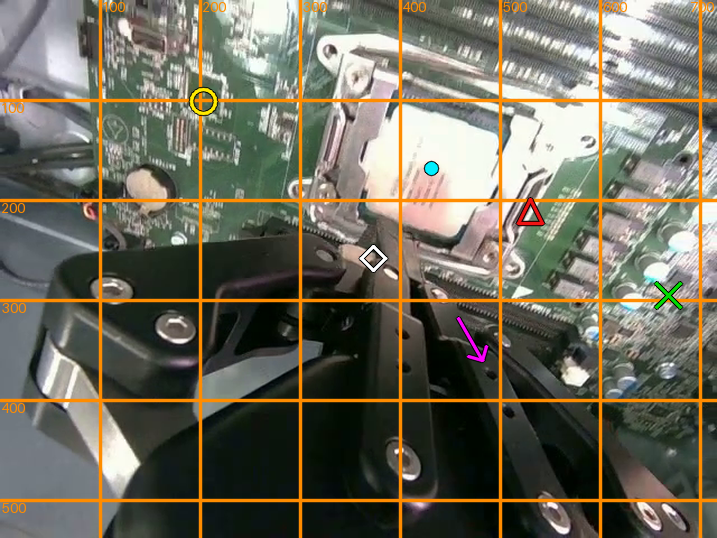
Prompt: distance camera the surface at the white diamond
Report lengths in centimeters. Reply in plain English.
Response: In this image, the depth of the surface at the white diamond is roughly 14 centimetres.

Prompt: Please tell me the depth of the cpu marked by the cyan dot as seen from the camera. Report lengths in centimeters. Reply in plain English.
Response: The cpu marked by the cyan dot lies at roughly 16 centimetres from the camera.

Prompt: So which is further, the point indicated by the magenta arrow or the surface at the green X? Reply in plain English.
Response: Of the point indicated by the magenta arrow and the surface at the green X, the one with the larger depth is the surface at the green X.

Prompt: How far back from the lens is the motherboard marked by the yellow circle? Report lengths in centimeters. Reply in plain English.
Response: Seen from the camera, the motherboard marked by the yellow circle lies at a depth of 18 centimetres.

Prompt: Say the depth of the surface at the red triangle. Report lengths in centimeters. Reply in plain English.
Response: The distance from the camera to the surface at the red triangle is 17 centimetres.

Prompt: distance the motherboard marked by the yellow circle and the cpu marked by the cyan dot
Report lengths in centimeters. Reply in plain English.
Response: The motherboard marked by the yellow circle and the cpu marked by the cyan dot are 10 centimetres apart.

